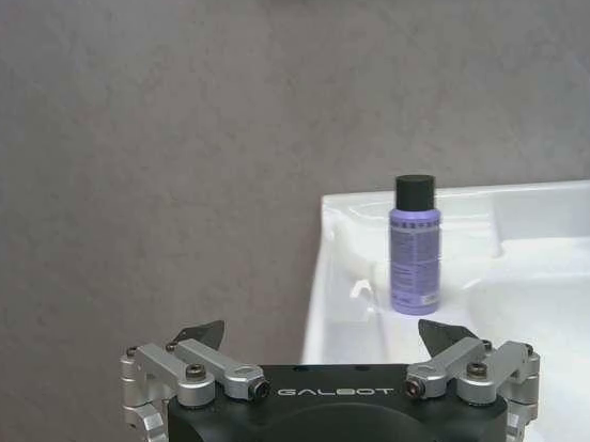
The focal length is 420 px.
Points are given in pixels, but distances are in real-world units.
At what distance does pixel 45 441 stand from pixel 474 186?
82.6 cm

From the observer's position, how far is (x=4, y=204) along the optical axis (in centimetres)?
60.9

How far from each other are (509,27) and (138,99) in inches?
18.22

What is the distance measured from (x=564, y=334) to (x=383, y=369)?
0.388 metres

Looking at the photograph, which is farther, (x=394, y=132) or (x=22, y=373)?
(x=22, y=373)

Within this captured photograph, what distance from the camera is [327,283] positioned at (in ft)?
1.159

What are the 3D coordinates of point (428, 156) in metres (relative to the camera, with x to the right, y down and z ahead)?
(0.169, -0.082, 0.530)

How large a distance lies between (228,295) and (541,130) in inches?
18.48

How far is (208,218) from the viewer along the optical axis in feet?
1.917

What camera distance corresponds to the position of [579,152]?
51.1 cm

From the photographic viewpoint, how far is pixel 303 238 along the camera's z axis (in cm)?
57.7

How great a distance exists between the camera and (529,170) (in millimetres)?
522

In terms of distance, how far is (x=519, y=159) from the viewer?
0.520 meters

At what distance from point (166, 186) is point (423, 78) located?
36.3 centimetres

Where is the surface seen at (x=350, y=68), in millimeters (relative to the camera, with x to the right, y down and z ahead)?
(67, -185, 512)

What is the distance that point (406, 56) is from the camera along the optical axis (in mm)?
501

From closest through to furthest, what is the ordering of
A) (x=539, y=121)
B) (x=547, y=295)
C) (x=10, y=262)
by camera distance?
(x=547, y=295) < (x=539, y=121) < (x=10, y=262)

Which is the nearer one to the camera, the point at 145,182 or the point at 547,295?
the point at 547,295

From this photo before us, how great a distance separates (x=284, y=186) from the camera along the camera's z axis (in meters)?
0.561

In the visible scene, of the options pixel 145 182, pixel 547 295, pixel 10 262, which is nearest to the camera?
pixel 547 295

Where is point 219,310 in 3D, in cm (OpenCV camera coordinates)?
(-11.2, 13.4, 62.1)

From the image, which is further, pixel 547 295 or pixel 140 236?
pixel 140 236

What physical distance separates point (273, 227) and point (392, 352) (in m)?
0.302
